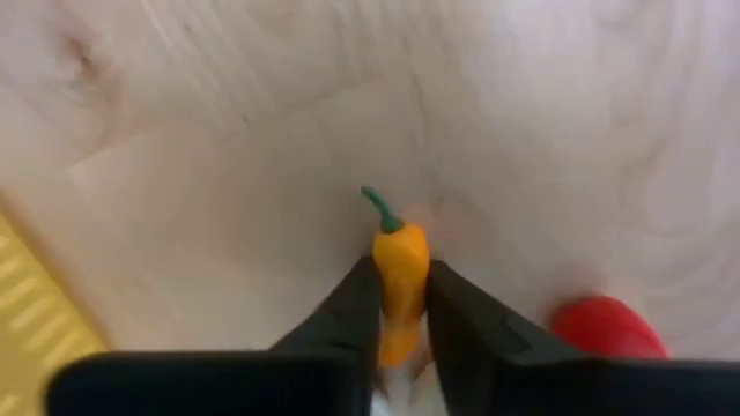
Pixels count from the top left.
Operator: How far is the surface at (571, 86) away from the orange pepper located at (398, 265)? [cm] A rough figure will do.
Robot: 6 centimeters.
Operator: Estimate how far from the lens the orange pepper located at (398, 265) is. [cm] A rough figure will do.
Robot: 9 centimeters.
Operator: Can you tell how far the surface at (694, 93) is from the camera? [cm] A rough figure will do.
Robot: 8 centimeters.
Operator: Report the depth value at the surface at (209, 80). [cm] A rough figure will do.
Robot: 9 centimeters.
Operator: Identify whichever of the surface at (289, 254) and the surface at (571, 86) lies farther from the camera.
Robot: The surface at (289, 254).
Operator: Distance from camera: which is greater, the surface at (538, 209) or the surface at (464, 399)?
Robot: The surface at (538, 209).
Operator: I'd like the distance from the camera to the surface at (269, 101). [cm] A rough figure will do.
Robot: 9 centimeters.
